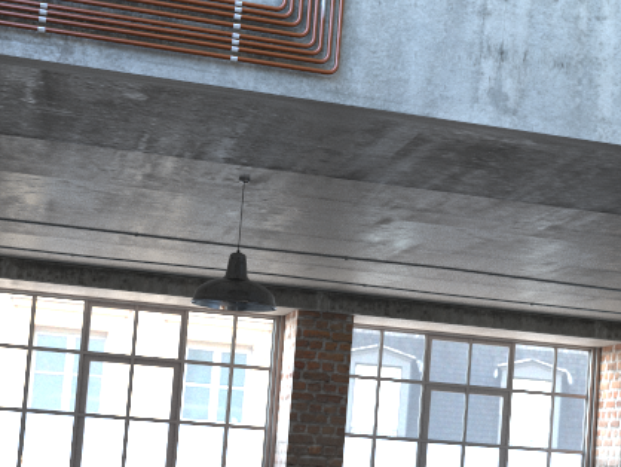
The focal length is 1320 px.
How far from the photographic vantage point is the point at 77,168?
7985mm

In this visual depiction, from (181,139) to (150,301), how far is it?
8145mm

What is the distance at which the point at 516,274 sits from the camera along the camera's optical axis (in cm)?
1061

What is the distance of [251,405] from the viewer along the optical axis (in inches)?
520

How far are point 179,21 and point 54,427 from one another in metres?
9.21

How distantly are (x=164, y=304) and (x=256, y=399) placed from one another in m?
1.31

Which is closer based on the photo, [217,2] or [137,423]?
[217,2]

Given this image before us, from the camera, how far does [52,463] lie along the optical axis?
12756 mm

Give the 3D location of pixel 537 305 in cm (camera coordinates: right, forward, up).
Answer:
(216, 1244, -68)

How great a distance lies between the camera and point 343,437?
1256 centimetres

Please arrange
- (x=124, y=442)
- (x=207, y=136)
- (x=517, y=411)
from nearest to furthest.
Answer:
1. (x=207, y=136)
2. (x=124, y=442)
3. (x=517, y=411)

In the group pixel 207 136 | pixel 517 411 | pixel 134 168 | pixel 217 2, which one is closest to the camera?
pixel 217 2

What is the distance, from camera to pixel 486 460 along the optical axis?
44.6 feet

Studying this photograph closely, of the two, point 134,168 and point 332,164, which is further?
point 134,168

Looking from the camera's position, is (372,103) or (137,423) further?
(137,423)

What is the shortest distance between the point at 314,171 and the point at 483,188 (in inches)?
26.8

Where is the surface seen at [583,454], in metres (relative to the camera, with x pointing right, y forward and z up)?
(2.91, 13.80, -2.35)

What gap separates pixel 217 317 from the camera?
1328 cm

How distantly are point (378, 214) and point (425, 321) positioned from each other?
14.4 ft

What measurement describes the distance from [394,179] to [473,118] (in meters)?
0.97

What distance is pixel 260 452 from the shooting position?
13.2 metres

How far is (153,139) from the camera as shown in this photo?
498cm

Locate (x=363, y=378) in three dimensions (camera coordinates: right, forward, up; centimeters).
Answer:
(54, 1345, -148)
